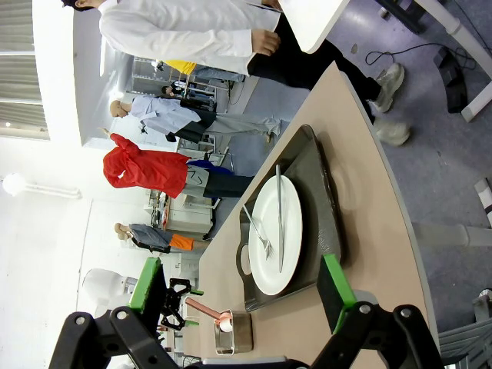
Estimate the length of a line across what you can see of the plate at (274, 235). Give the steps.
Physical span ≈ 21.7 cm
Edge pixels: (272, 294), (277, 193)
Span in the image = √((277 - 272)² + (294 - 193)²) = 101 px
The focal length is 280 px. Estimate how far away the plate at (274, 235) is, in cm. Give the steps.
Distance = focal length · physical span / span in the image = 280 · 21.7 / 101 = 60.2 cm
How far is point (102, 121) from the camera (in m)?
4.495
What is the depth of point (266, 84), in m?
3.174
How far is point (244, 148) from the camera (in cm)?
371.6
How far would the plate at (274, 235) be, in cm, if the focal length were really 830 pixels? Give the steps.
Distance = focal length · physical span / span in the image = 830 · 21.7 / 101 = 178.3 cm
